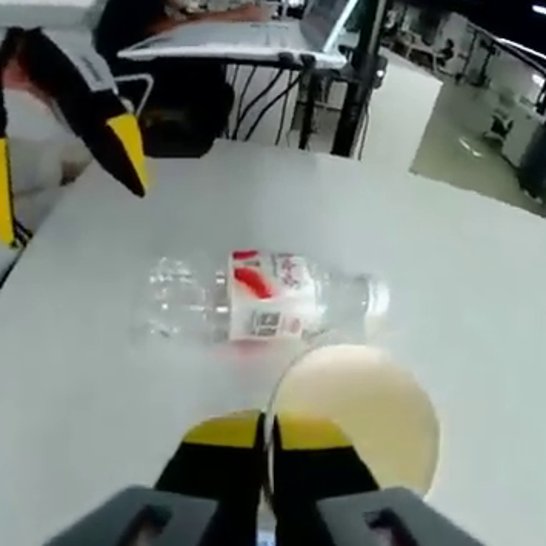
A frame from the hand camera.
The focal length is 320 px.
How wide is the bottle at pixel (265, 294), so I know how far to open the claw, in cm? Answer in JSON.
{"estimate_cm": 5.6}
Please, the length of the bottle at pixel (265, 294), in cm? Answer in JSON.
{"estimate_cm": 18.4}
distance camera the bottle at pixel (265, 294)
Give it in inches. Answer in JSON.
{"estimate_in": 7.5}
